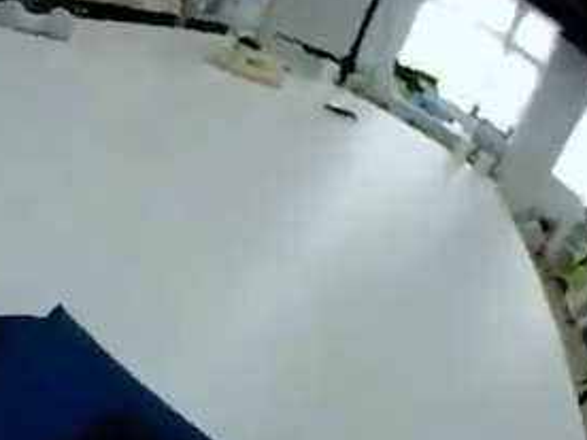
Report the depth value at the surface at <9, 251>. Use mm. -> about 219 millimetres
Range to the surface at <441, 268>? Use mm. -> about 501 millimetres
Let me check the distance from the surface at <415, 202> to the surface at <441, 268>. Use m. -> about 0.21 metres
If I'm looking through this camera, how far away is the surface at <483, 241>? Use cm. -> about 72 centimetres
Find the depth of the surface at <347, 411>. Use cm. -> about 24 centimetres
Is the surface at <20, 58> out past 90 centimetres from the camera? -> nope
